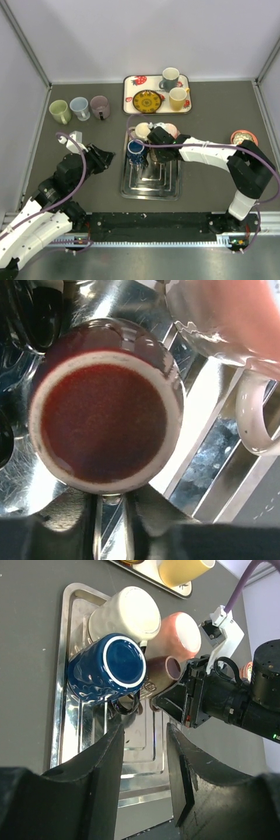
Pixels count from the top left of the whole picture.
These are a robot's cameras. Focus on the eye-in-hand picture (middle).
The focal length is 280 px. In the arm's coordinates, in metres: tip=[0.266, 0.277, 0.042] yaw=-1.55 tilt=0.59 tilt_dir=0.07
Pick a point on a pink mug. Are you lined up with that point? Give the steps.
Pink mug: at (251, 314)
Going straight down, the gripper lands at: (116, 445)
Error right in the picture ~ 0.036 m
Error up in the picture ~ 0.068 m
Picture right, in the arm's axes = (cos(yaw), sin(yaw)) = (cos(-1.55), sin(-1.55)) = (0.021, -1.000)
Picture up, in the arm's axes = (-sin(yaw), cos(yaw)) = (1.000, 0.021)
Move = error right * picture right + error up * picture up = 0.036 * (0.021, -1.000) + 0.068 * (1.000, 0.021) = (0.069, -0.035) m
New position = tip + move = (0.266, 0.277) + (0.069, -0.035) = (0.335, 0.242) m
Distance to move = sqrt(0.069**2 + (-0.035)**2) = 0.077 m
Lined up (within 0.02 m)? 0.077 >= 0.02, so no
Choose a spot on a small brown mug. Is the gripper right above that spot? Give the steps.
Small brown mug: at (106, 422)
Going straight down, the gripper lands at: (116, 445)
Error right in the picture ~ 0.000 m
Error up in the picture ~ 0.038 m
Picture right, in the arm's axes = (cos(yaw), sin(yaw)) = (cos(-1.55), sin(-1.55)) = (0.021, -1.000)
Picture up, in the arm's axes = (-sin(yaw), cos(yaw)) = (1.000, 0.021)
Move = error right * picture right + error up * picture up = 0.000 * (0.021, -1.000) + 0.038 * (1.000, 0.021) = (0.038, 0.001) m
New position = tip + move = (0.266, 0.277) + (0.038, 0.001) = (0.304, 0.278) m
Distance to move = sqrt(0.038**2 + 0.001**2) = 0.038 m
Lined up (within 0.02 m)? 0.038 >= 0.02, so no
